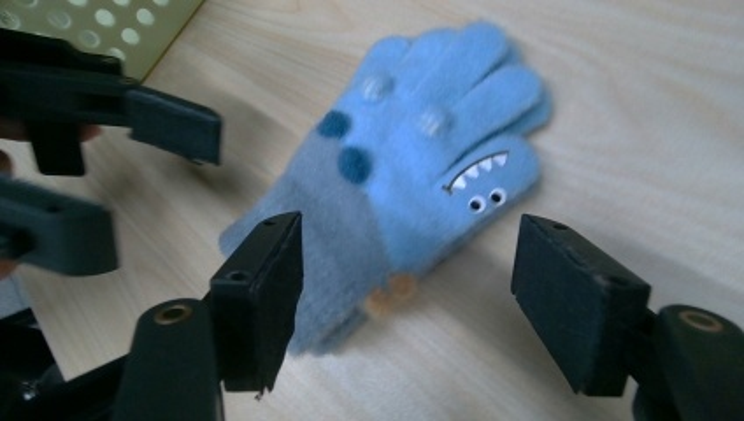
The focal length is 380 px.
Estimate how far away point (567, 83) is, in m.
0.14
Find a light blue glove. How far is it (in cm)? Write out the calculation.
Position in the image: (411, 167)
Opposite edges: (327, 114), (450, 251)
Span in the image = sqrt((450 - 327)^2 + (251 - 114)^2) = 184 px
True span: about 7.1 cm
Depth = focal length * true span / span in the image = 380 * 7.1 / 184 = 14.7 cm
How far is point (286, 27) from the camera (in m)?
0.21
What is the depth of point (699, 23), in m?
0.13
